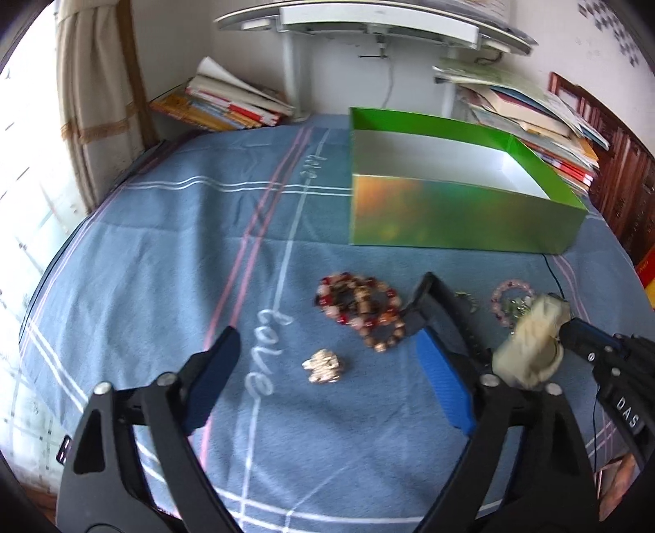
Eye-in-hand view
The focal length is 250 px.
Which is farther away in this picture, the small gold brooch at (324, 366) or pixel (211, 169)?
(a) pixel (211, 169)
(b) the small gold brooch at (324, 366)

(a)

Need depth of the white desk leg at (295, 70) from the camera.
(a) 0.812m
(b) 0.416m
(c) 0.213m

(b)

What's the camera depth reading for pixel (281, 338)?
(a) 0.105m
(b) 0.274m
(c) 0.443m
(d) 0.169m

(d)

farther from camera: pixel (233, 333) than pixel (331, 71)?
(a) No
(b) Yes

(a)

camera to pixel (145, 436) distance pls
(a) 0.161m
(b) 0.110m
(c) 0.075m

(b)

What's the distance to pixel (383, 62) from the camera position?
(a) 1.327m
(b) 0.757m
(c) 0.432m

(c)

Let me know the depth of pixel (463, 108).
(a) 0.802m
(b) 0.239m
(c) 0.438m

(c)

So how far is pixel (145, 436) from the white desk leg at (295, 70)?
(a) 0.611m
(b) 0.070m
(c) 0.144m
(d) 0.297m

(a)

